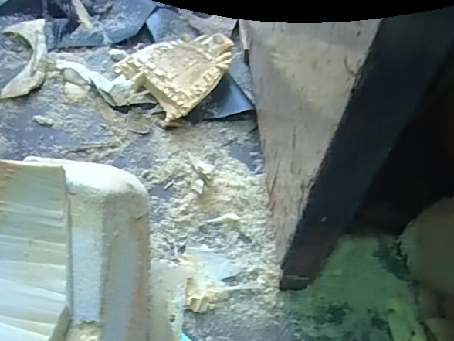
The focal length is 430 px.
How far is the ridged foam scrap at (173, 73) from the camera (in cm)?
79.5
